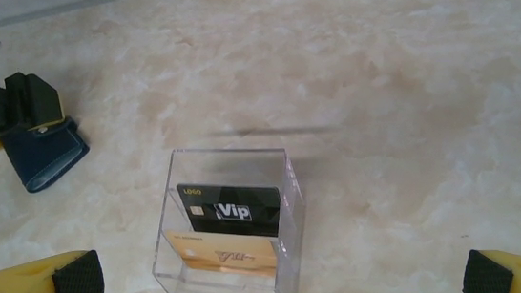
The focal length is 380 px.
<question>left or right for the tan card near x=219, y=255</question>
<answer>left</answer>
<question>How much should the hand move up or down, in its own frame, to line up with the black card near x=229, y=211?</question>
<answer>down by 0.119 m</answer>
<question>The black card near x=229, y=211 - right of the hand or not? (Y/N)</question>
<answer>N</answer>
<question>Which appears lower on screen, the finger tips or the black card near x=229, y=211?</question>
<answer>the finger tips</answer>
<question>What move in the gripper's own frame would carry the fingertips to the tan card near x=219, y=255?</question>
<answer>left by 0.049 m, down by 0.148 m, forward by 0.155 m</answer>
